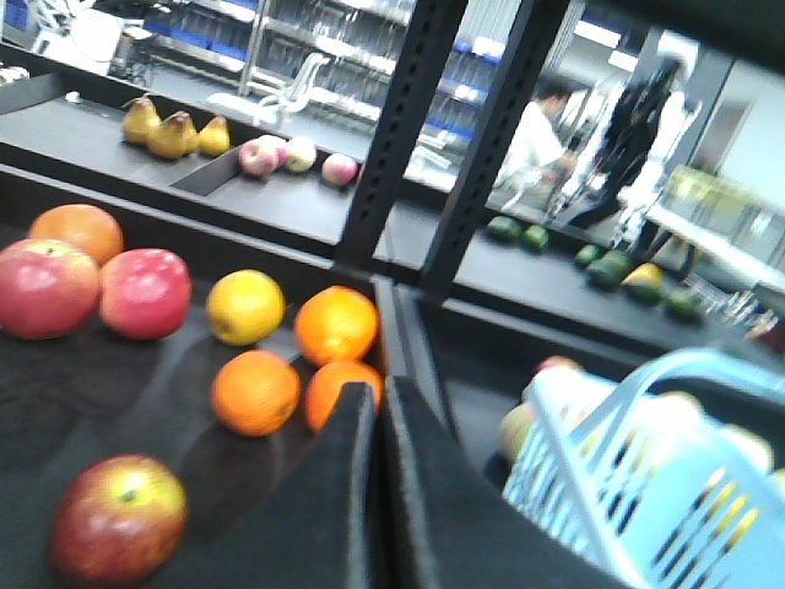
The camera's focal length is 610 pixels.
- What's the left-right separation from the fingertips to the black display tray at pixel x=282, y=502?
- 0.013 meters left
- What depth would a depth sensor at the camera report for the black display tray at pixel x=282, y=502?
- Around 0.078 meters
